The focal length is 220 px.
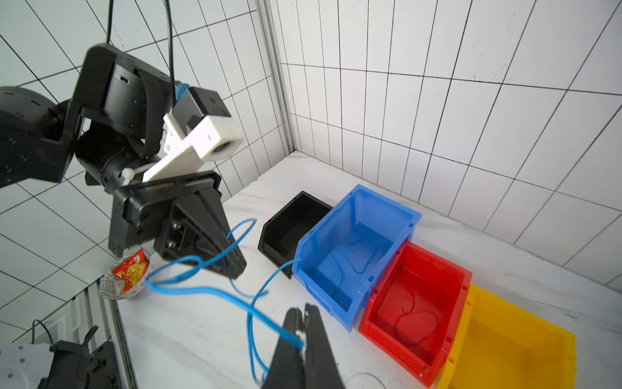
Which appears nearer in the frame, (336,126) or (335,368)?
(335,368)

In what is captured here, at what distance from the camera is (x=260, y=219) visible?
25.92 inches

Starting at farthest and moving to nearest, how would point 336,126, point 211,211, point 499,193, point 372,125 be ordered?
point 336,126 → point 372,125 → point 499,193 → point 211,211

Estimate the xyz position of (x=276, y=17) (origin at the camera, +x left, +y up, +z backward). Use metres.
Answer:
(0.074, 0.491, -0.643)

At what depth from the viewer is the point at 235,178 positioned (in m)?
0.80

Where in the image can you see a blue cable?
[208, 288]

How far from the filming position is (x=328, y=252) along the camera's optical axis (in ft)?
1.73

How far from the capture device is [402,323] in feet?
1.33

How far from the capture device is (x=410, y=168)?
0.58 metres

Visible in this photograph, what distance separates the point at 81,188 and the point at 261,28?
62.6 centimetres

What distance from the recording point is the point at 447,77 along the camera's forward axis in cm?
42.2

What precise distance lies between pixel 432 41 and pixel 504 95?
0.15 metres

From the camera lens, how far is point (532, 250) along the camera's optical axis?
18.43 inches

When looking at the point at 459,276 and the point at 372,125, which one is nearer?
the point at 459,276

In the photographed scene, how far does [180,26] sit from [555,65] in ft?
2.40

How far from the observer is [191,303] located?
1.668ft

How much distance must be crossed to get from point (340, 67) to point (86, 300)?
0.88 metres

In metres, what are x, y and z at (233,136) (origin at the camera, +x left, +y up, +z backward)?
(0.060, 0.048, -0.189)
